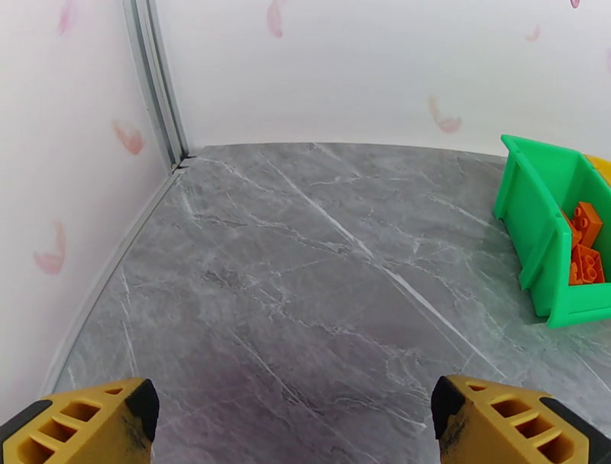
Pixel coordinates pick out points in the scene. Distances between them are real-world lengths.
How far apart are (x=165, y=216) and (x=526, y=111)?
19.95 inches

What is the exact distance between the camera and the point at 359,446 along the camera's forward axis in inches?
6.02

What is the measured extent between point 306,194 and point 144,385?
0.270m

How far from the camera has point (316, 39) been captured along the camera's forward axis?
346 millimetres

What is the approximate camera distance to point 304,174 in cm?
36.1

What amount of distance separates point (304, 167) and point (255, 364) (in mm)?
243

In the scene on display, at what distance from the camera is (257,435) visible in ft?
0.537

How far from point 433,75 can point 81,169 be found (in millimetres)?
455

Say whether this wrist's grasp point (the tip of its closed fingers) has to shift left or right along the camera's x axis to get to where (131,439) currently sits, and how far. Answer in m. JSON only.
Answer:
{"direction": "left", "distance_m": 0.050}

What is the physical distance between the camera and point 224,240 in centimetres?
29.1

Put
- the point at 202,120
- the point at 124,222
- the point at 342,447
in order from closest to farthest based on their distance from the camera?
the point at 342,447
the point at 124,222
the point at 202,120

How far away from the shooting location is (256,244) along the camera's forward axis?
285 millimetres

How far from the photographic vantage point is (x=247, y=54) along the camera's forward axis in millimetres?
373

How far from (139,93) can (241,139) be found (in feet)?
0.577

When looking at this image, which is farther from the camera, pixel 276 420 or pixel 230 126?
pixel 230 126

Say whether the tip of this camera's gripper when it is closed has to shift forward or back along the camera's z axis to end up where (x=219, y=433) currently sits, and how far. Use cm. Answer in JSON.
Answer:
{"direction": "forward", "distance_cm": 7.5}

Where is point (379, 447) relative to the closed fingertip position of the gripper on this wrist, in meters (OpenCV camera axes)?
(0.046, 0.071, 0.060)

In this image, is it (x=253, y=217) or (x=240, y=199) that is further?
(x=240, y=199)

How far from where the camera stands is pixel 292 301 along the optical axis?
23.6 cm

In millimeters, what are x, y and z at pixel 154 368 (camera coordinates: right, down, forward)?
(-102, 92, 200)

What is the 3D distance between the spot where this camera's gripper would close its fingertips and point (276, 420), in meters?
0.101

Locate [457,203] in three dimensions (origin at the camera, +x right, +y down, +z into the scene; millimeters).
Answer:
(168, -40, 300)

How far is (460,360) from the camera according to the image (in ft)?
0.598

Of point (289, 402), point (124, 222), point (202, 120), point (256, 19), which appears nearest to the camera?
point (289, 402)

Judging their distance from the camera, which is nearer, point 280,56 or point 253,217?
point 253,217

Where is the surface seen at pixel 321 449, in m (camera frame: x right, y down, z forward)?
(0.015, 0.120, 0.154)

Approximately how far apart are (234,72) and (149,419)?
429 millimetres
